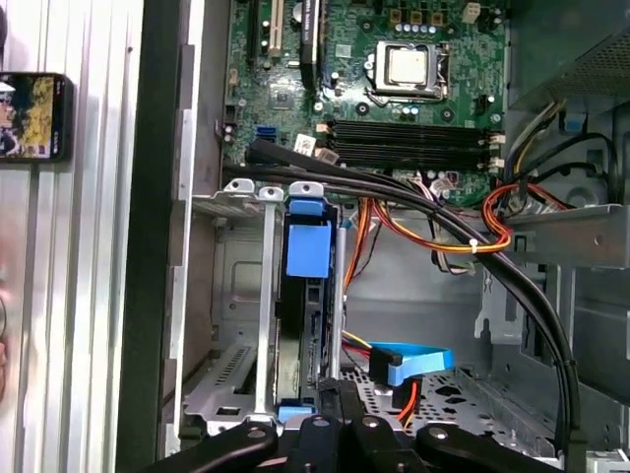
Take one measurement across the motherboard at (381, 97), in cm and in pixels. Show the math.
Physical size ≈ 24.8 cm
Opposite edges: (225, 91), (503, 103)
Apparent size = √((503 − 225)² + (103 − 91)²) = 278 px
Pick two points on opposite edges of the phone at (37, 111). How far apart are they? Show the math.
Physical size ≈ 7.9 cm
Opposite edges: (37, 73), (37, 162)
Apparent size = 162 − 73 = 89 px
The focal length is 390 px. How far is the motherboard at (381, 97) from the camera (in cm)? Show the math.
Depth = focal length × physical size ÷ apparent size = 390 × 24.8 ÷ 278 = 34.8 cm
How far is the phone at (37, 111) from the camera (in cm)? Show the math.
Depth = focal length × physical size ÷ apparent size = 390 × 7.9 ÷ 89 = 34.6 cm
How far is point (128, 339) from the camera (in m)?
0.179
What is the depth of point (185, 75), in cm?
18.8
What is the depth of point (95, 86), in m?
0.357
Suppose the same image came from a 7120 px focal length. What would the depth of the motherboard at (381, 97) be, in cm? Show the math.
Depth = focal length × physical size ÷ apparent size = 7120 × 24.8 ÷ 278 = 635.2 cm
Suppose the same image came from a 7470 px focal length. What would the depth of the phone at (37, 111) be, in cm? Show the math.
Depth = focal length × physical size ÷ apparent size = 7470 × 7.9 ÷ 89 = 663.1 cm
